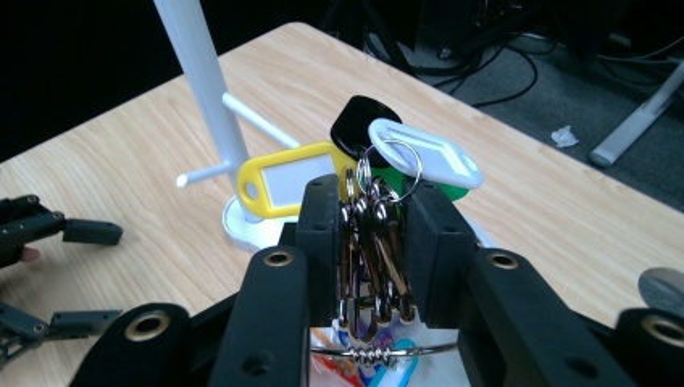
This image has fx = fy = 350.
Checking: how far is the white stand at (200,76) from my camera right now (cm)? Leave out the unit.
19.0
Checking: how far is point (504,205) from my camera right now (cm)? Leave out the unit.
31.4
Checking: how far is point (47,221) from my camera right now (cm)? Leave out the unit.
26.8
